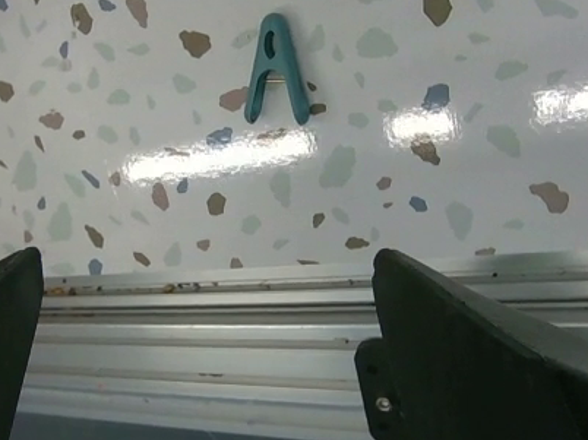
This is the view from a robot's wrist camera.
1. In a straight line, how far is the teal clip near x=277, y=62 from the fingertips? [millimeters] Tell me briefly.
My estimate: 173 mm.
